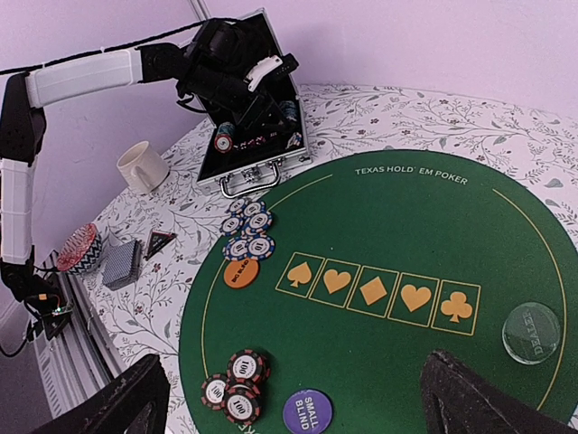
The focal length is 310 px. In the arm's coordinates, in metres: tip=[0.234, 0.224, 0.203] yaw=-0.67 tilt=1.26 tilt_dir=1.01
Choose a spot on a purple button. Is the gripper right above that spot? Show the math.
Purple button: pixel (308, 411)
Where the gripper would land: (367, 425)
Error right in the picture ≈ -0.052 m
Error up in the picture ≈ 0.019 m
Picture right, in the arm's axes = (cos(yaw), sin(yaw)) = (cos(-0.67), sin(-0.67)) = (0.784, -0.621)
Picture up, in the arm's axes = (-sin(yaw), cos(yaw)) = (0.621, 0.784)
Move = error right * picture right + error up * picture up = -0.052 * (0.784, -0.621) + 0.019 * (0.621, 0.784) = (-0.029, 0.047) m
Goal = tip + move = (0.234, 0.224) + (-0.029, 0.047) = (0.205, 0.271) m
Distance to move = sqrt((-0.029)^2 + 0.047^2) = 0.055 m
Lined up (within 0.02 m)? 0.055 >= 0.02, so no
